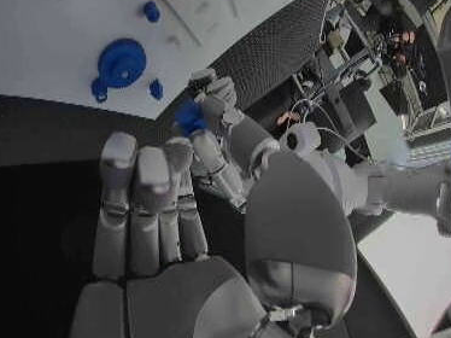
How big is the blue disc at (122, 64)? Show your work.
Physical size ≈ 4.9 cm
Edges: (122, 39), (122, 87)
Size in pixels = 87 - 39 = 48 px
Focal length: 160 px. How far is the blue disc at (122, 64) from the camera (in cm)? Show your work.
Distance = focal length · physical size / size in pixels = 160 · 4.9 / 48 = 16.3 cm
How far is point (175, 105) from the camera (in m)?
0.341
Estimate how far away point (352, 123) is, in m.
0.819
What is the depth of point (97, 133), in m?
0.259
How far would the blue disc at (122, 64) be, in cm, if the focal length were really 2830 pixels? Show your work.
Distance = focal length · physical size / size in pixels = 2830 · 4.9 / 48 = 288.9 cm
